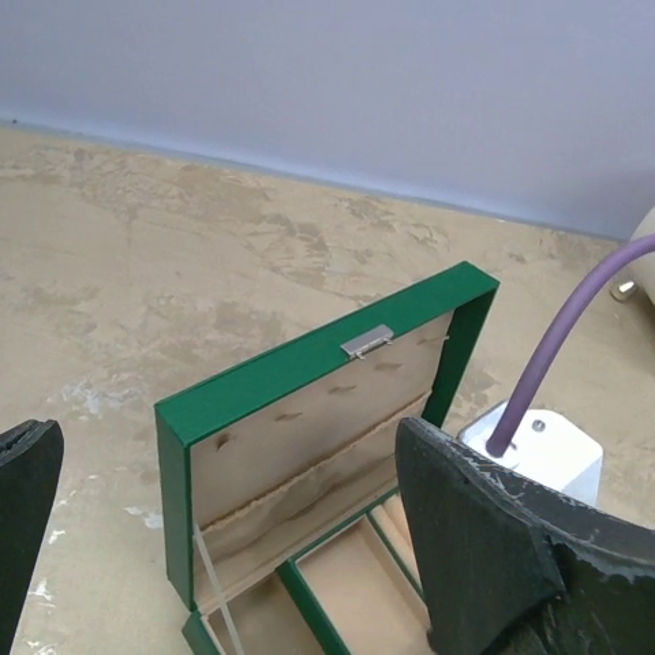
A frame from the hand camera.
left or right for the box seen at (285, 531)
right
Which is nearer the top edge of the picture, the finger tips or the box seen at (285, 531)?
the finger tips
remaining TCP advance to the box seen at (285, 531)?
0.091 m
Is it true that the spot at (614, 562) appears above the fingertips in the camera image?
no
